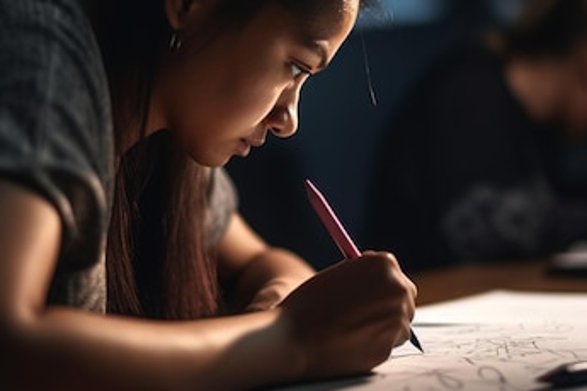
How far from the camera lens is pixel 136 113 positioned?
0.73m

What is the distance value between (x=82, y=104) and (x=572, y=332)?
1.45 ft

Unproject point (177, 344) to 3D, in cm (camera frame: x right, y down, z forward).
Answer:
(-6, 8, 53)

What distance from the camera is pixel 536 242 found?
5.47 feet

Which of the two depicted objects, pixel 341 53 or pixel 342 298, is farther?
pixel 341 53

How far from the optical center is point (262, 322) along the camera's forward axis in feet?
1.91

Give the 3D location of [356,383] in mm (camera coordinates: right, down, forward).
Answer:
(38, 114, 598)

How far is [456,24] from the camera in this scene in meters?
3.27

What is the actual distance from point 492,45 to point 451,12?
126cm

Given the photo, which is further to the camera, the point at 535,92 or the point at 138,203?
the point at 535,92

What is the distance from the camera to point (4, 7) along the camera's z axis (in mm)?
585

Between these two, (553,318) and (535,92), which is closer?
(553,318)

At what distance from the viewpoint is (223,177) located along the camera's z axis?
1.08 m

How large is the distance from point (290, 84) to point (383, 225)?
4.00 ft

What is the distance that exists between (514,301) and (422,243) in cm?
85

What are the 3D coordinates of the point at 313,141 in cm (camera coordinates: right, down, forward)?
(7, -19, 353)

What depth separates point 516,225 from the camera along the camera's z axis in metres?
1.68

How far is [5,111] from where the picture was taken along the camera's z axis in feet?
1.68

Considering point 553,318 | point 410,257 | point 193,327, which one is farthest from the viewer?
point 410,257

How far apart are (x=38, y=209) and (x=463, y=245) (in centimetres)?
129

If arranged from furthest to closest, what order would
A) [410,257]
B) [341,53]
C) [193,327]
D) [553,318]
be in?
[341,53] > [410,257] > [553,318] > [193,327]

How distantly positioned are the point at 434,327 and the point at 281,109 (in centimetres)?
23

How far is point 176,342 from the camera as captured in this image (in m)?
0.53
